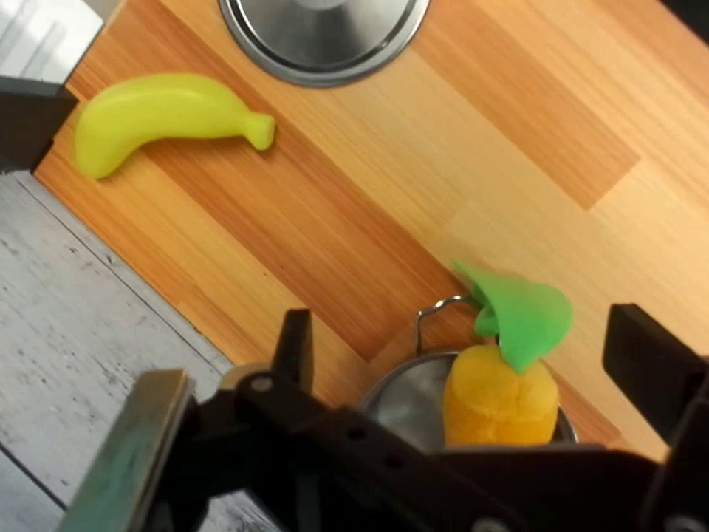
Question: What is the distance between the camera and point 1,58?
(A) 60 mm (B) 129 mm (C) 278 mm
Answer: (C) 278 mm

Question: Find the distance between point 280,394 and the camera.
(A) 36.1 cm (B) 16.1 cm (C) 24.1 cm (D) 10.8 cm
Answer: (D) 10.8 cm

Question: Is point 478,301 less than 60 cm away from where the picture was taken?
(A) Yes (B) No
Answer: (A) Yes

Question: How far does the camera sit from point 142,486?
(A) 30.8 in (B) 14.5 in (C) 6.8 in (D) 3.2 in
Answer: (D) 3.2 in

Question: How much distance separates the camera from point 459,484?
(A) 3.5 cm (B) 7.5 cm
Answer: (B) 7.5 cm

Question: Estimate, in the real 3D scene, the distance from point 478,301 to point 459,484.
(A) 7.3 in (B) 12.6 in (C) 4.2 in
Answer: (A) 7.3 in

